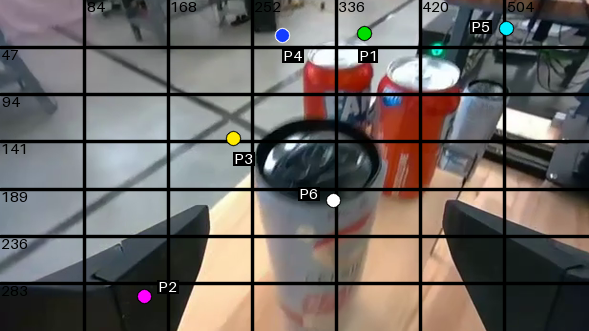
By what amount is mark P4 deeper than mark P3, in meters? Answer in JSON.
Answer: {"answer_m": 1.135}
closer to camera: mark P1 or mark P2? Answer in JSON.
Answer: {"answer": "mark P2"}
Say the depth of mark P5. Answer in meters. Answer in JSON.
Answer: {"answer_m": 2.136}
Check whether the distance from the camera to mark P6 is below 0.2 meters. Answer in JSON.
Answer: {"answer": true}
